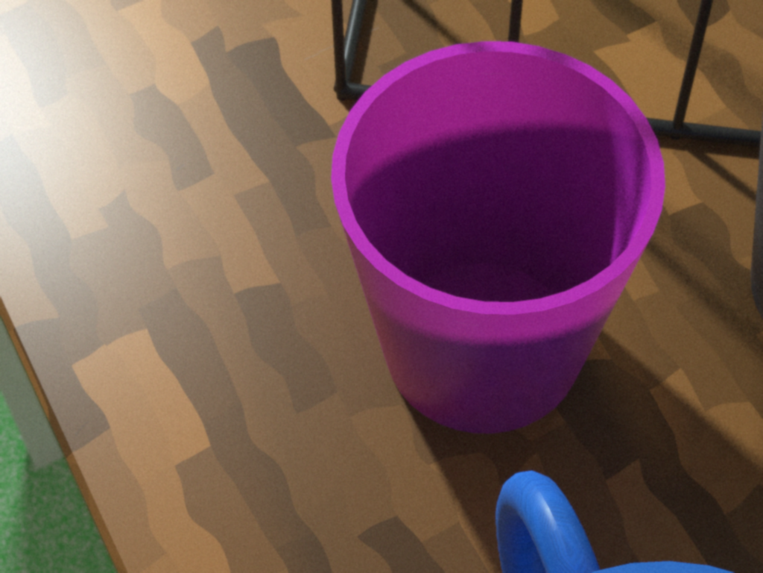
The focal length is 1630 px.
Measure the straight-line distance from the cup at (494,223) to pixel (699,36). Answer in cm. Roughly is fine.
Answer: Best guess: 7 centimetres.
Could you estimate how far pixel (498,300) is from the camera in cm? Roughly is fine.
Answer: Depth: 43 centimetres.
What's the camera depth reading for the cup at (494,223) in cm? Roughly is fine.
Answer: Approximately 42 centimetres.
